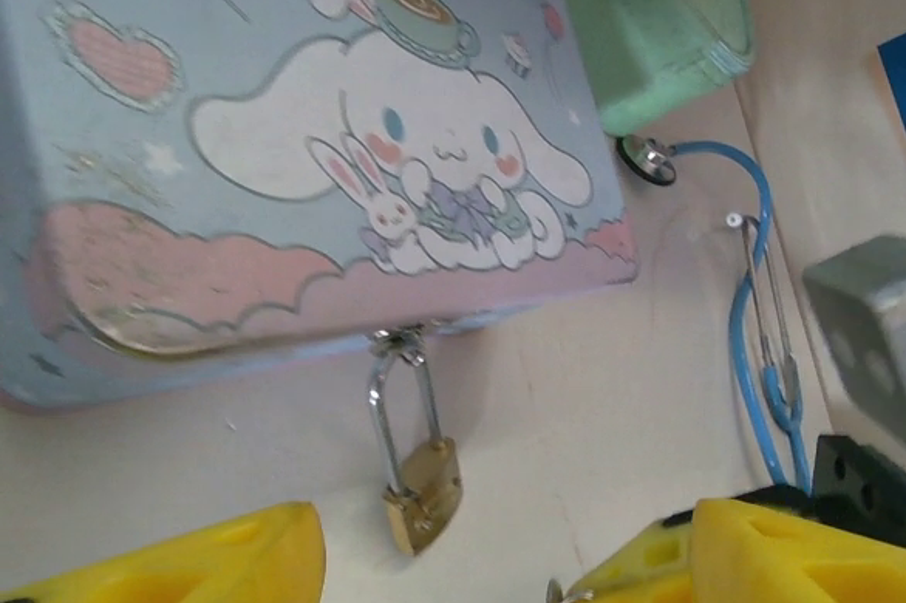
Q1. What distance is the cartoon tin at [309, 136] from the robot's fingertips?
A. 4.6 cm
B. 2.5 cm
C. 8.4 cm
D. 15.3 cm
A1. C

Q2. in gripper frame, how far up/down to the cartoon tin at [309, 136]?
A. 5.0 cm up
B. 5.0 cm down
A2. A

